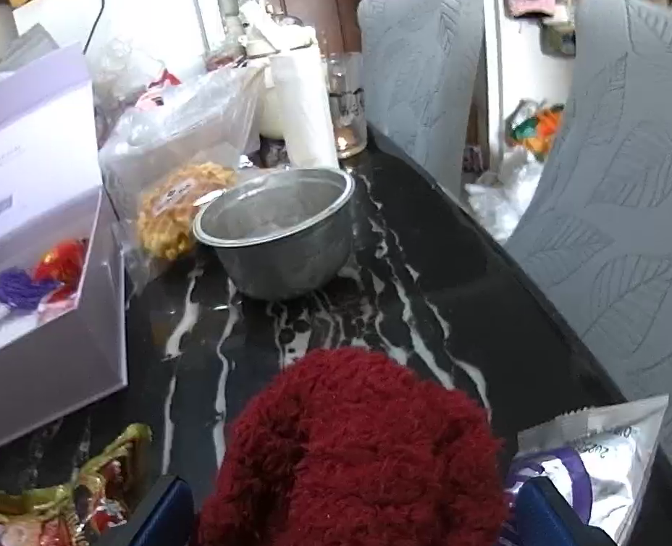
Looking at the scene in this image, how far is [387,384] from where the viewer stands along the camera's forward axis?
10.0 centimetres

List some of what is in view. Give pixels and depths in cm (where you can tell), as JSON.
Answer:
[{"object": "fuzzy dark-red knitted ring", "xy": [342, 533]}, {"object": "white open box", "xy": [24, 366], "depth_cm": 19.6}]

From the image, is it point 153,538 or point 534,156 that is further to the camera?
point 534,156

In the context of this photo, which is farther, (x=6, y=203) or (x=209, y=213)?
(x=6, y=203)

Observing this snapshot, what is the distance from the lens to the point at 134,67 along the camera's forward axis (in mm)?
727

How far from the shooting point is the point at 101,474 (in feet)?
0.462

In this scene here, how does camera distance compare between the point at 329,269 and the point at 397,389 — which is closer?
the point at 397,389

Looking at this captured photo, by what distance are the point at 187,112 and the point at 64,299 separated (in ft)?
0.621

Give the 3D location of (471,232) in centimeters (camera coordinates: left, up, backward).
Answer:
(-9.4, 3.0, -30.4)

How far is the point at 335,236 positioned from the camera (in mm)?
247

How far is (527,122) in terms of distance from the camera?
5.812 ft

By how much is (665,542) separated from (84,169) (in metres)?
0.502

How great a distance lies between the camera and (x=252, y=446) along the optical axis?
0.344ft

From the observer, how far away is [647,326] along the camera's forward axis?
349mm

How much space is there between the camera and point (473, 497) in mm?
84

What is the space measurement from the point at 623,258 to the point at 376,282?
0.294 metres

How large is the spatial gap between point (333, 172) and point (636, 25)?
41.8 centimetres

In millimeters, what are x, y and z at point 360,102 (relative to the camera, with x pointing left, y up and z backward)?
(-23, 180, -444)
